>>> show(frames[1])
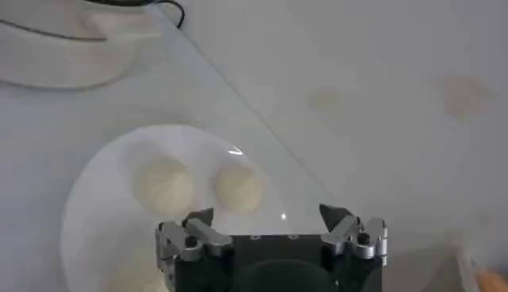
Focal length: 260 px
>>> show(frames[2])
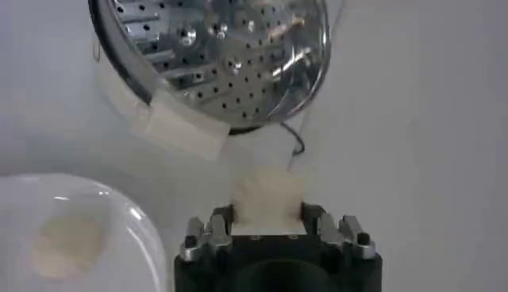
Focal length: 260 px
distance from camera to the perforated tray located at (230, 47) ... 354 mm
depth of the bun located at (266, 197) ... 200 mm
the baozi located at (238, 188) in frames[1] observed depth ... 434 mm
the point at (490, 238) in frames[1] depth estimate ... 466 mm
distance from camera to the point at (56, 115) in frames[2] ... 356 mm
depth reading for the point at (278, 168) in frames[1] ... 535 mm
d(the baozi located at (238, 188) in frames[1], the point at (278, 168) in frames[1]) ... 129 mm
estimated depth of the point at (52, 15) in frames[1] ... 256 mm
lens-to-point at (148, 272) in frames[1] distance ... 285 mm
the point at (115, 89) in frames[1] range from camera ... 412 mm
